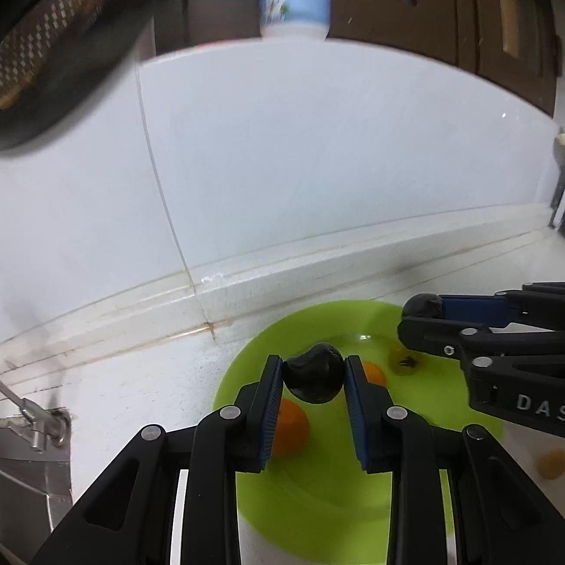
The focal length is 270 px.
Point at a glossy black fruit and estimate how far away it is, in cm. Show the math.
Pixel: (315, 379)
Edges: (288, 390), (344, 361)
Apparent size = √((344 - 288)² + (390 - 361)²) = 63 px
Actual size ≈ 2.6 cm
Depth = focal length × actual size / apparent size = 270 × 2.6 / 63 = 11.1 cm
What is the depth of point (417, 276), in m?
0.301
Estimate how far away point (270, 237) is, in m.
0.235
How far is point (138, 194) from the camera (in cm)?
16.1
